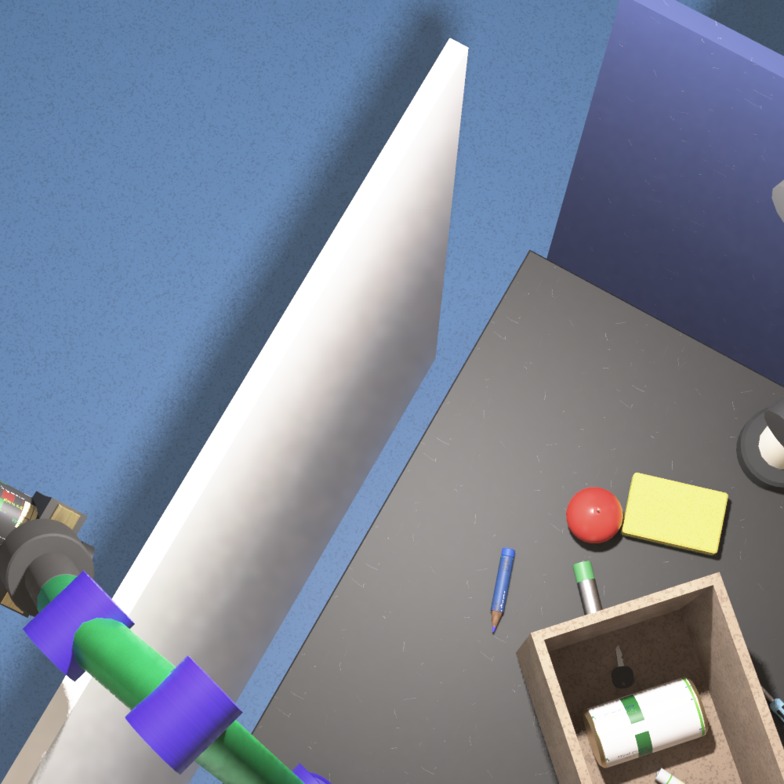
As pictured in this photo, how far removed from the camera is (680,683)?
2.00 m

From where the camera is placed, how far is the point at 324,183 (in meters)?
3.00

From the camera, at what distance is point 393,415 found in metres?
2.79

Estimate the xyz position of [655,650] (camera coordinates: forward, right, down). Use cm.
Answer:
(205.8, 29.2, 28.7)

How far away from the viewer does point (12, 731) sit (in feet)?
9.18

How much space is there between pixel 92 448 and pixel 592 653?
1.10 m

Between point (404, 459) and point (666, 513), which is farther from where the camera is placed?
point (404, 459)

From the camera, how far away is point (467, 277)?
2961 millimetres

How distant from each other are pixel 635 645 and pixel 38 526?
72.2cm

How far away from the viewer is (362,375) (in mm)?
2248

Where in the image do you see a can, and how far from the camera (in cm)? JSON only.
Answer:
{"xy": [645, 722], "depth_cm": 197.5}

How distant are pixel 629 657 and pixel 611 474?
20.7 cm

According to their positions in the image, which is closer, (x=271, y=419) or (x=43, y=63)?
(x=271, y=419)

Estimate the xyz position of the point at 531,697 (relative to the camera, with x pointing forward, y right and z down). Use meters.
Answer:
(2.034, 0.154, 0.335)

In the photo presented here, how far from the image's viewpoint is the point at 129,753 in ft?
6.78

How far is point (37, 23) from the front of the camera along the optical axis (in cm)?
305.8

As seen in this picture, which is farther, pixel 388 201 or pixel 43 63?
pixel 43 63

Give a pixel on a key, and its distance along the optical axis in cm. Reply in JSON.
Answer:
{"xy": [622, 673], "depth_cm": 204.9}

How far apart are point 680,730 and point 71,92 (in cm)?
158.7
